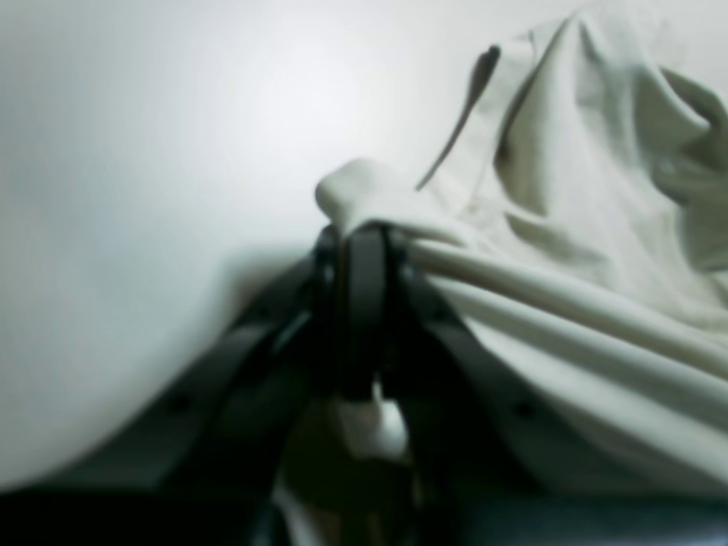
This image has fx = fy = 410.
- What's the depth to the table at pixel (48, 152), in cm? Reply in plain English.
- The z-distance from the camera to the table at pixel (48, 152) is 12.4 centimeters.
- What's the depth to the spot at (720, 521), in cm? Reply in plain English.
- The z-distance from the camera to the spot at (720, 521) is 4.4 centimeters.
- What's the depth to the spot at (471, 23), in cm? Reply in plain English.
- The z-distance from the camera to the spot at (471, 23) is 19.9 centimeters.
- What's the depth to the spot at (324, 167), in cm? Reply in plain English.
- The z-distance from the camera to the spot at (324, 167) is 16.4 centimeters.
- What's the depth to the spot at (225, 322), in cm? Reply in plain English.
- The z-distance from the camera to the spot at (225, 322) is 14.4 centimeters.
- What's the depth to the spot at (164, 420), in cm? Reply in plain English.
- The z-distance from the camera to the spot at (164, 420) is 5.9 centimeters.
